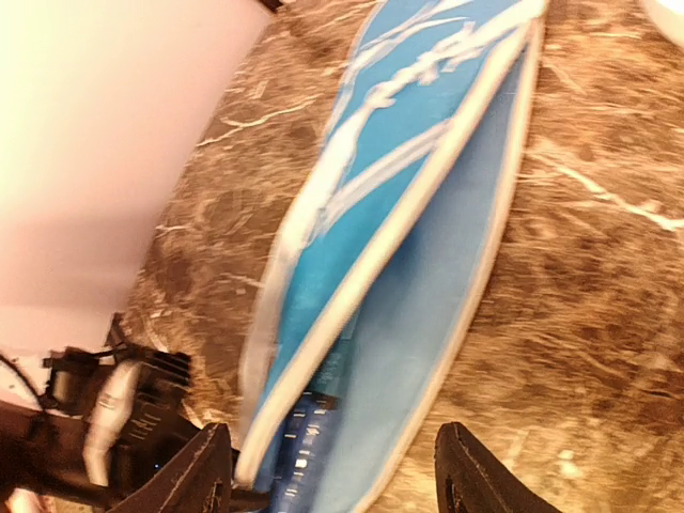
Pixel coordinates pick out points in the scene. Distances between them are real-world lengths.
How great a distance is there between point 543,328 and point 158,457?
0.794ft

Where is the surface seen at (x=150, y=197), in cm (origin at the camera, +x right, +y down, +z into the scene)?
(-33.7, -11.1, 61.5)

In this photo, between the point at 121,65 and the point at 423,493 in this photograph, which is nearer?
the point at 423,493

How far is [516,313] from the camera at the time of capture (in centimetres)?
21.0

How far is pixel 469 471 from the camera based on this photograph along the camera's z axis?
2.80 inches

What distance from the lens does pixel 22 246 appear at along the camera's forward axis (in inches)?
18.25

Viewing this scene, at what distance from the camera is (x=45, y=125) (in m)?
0.448

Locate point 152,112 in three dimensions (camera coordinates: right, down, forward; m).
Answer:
(-0.328, -0.263, 0.578)

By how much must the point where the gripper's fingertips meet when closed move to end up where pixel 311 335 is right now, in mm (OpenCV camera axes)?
(-12, -7, 114)

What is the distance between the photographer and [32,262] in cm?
48.1

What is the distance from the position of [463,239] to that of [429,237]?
0.088ft

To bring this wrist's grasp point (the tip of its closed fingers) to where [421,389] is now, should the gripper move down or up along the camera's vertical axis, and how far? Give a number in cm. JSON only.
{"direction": "down", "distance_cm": 3.6}

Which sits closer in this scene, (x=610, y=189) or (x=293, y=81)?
(x=610, y=189)

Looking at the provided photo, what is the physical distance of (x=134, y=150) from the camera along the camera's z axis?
57.3 cm

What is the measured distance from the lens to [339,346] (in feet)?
0.890

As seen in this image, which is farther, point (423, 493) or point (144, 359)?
point (423, 493)

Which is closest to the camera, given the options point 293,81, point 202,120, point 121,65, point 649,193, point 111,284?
point 649,193

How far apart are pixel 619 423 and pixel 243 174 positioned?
468mm

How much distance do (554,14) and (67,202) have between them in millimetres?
722

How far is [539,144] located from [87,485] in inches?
14.47

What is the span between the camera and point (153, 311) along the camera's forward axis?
0.506 meters

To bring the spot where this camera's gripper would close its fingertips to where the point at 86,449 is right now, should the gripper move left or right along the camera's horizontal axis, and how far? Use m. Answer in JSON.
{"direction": "left", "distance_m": 0.140}

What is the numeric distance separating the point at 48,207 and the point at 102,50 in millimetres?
286

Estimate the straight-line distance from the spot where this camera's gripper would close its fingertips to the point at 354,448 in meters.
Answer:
0.170

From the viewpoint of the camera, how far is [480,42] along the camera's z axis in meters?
0.248

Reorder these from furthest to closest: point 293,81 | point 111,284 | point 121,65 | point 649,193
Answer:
1. point 111,284
2. point 121,65
3. point 293,81
4. point 649,193

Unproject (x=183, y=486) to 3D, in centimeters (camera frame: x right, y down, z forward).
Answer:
(-3.2, 4.9, 6.3)
